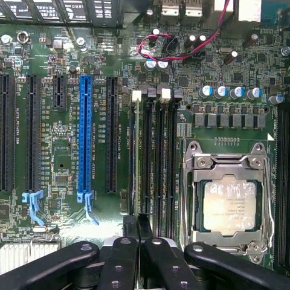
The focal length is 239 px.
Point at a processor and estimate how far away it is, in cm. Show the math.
Pixel: (229, 206)
Opposite edges: (229, 175), (229, 235)
Apparent size = 235 - 175 = 60 px
Real size ≈ 4.9 cm
Depth = focal length × real size / apparent size = 239 × 4.9 / 60 = 19.5 cm
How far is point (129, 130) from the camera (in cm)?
19.3
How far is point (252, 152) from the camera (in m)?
0.20
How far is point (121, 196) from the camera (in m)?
0.19
